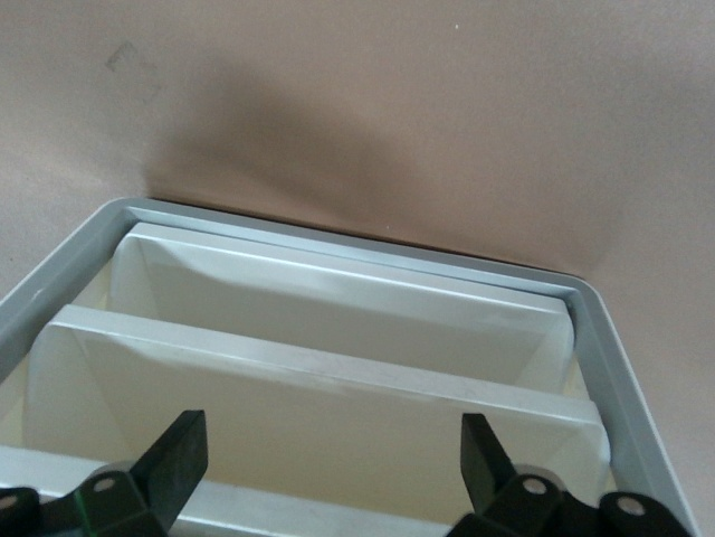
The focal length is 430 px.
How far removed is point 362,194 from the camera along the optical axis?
0.773 feet

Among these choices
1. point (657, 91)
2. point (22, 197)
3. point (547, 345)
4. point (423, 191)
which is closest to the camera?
point (657, 91)

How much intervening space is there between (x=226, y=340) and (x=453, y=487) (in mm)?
144

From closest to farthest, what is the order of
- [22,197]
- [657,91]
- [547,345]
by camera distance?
1. [657,91]
2. [547,345]
3. [22,197]

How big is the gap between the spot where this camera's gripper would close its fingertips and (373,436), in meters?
0.054

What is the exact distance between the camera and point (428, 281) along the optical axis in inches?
9.52

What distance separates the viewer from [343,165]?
0.225 meters

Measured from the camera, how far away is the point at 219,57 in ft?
0.649

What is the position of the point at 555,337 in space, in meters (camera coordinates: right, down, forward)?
(0.111, 0.036, 0.245)

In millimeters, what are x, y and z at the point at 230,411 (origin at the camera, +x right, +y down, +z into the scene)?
(-65, 68, 214)

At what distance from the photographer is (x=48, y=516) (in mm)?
100

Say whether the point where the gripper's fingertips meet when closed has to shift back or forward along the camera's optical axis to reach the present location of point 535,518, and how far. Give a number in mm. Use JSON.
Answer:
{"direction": "back", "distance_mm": 72}

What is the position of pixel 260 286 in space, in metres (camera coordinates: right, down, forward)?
(-0.060, 0.008, 0.259)

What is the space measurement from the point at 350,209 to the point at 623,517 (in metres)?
0.186

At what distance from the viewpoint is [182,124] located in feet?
0.733

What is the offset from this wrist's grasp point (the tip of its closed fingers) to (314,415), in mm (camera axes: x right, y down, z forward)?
(-12, 6, 43)

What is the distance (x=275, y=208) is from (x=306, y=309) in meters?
0.064

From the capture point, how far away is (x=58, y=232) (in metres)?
0.290

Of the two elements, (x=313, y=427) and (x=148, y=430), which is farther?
(x=148, y=430)

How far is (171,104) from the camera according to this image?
0.217 m

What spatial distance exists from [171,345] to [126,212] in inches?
3.85

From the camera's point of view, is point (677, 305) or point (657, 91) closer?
point (657, 91)

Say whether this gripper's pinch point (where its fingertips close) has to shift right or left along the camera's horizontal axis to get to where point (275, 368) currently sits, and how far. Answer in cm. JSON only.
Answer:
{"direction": "left", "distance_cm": 2.7}

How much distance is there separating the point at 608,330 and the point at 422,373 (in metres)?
0.104

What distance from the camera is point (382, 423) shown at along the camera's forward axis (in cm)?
20.4

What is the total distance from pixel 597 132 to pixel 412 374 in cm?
13.8

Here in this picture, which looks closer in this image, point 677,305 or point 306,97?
point 306,97
